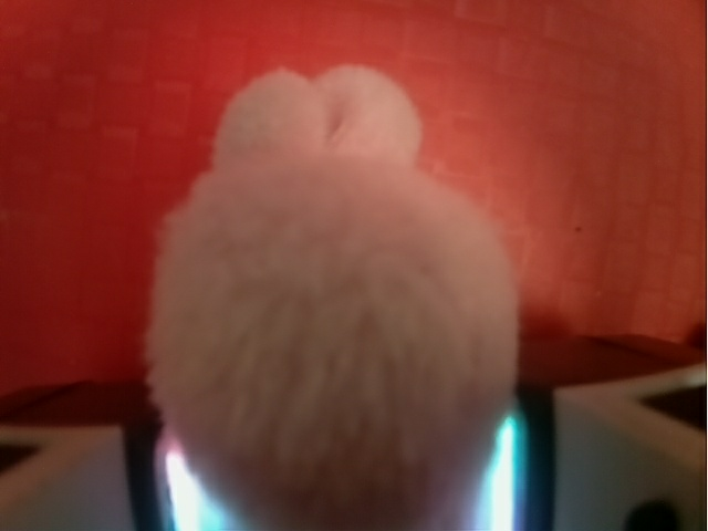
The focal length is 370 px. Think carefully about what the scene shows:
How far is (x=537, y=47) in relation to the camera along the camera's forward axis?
0.197ft

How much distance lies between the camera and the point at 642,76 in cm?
6.2

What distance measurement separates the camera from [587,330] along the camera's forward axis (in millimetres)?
65

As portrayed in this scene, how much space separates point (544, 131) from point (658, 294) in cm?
3.9

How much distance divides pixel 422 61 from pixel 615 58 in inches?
1.47

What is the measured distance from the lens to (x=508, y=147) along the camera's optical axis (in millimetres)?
62

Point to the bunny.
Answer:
[333,333]

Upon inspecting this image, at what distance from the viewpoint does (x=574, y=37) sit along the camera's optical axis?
2.37 inches

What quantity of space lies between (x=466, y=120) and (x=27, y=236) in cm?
7.8

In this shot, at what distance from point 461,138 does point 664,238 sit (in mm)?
45

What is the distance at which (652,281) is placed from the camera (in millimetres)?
65

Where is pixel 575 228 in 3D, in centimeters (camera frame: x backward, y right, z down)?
(-6.3, 4.3, -0.8)

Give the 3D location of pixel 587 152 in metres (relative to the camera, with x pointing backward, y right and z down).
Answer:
(-0.062, 0.045, -0.021)

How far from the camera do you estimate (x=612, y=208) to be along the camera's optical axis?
2.50 inches

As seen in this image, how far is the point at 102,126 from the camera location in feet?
0.19
